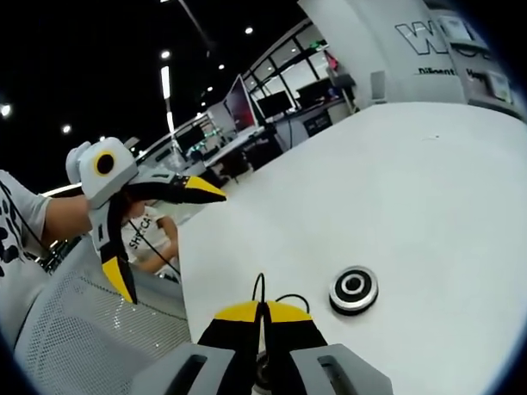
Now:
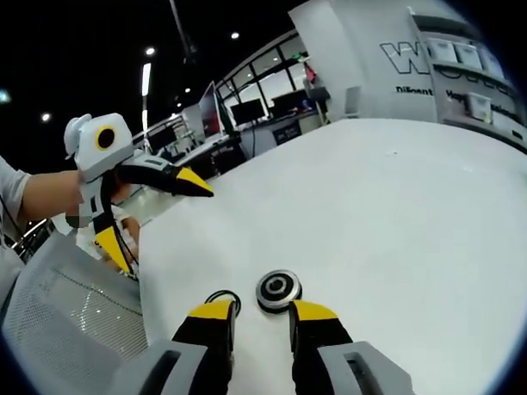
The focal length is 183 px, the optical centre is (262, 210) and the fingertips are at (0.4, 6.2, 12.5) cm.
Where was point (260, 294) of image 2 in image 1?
[334, 294]
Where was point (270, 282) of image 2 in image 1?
[346, 280]
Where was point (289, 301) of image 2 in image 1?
[369, 300]
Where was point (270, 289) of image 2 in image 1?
[347, 288]
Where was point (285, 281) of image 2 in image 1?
[363, 280]
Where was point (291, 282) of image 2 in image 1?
[369, 281]
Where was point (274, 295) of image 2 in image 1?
[351, 295]
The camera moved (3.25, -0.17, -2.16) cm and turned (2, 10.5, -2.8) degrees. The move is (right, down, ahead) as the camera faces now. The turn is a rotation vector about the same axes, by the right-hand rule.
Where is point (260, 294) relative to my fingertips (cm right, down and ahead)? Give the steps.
In image 1: (334, 294)
Lens distortion: too large to triangulate
Estimated depth: about 15.4 cm
Right of the camera: about -0.2 cm
Down from the camera: about 7.6 cm
From the fingertips = (right, down, depth) - fingertips = (-0.2, 7.6, 15.4) - (0.4, 6.2, 12.5) = (-0.6, 1.4, 2.9) cm
Between the fingers? no
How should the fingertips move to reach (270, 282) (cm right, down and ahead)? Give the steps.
In image 1: (346, 280)
Lens distortion: too large to triangulate
Estimated depth: about 16.0 cm
Right of the camera: about 0.8 cm
Down from the camera: about 6.7 cm
From the fingertips = (right, down, depth) - fingertips = (0.8, 6.7, 16.0) - (0.4, 6.2, 12.5) = (0.4, 0.5, 3.5) cm
Between the fingers? no
